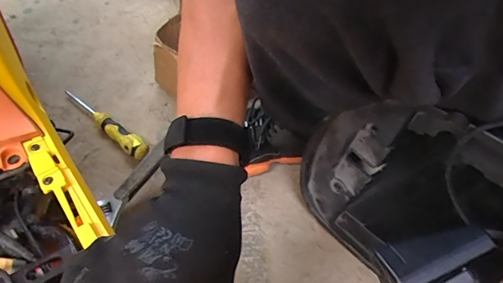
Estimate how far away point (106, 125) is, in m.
0.608
